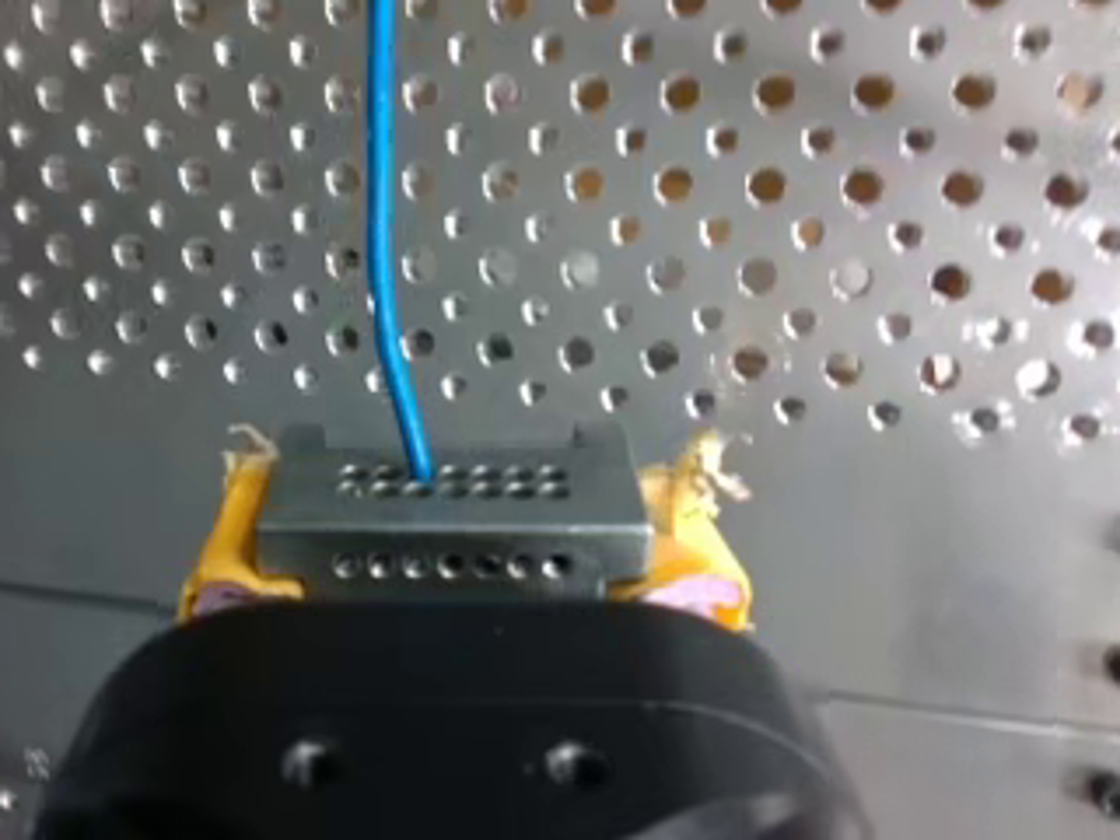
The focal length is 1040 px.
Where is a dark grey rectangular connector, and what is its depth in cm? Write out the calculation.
Pixel: (526, 519)
Endpoints: (264, 511), (642, 511)
Size in pixels = 642 - 264 = 378 px
True size ≈ 4.2 cm
Depth = focal length * true size / size in pixels = 1040 * 4.2 / 378 = 11.6 cm
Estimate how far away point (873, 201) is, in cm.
23.0
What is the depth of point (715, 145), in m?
0.24
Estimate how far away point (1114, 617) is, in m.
0.23
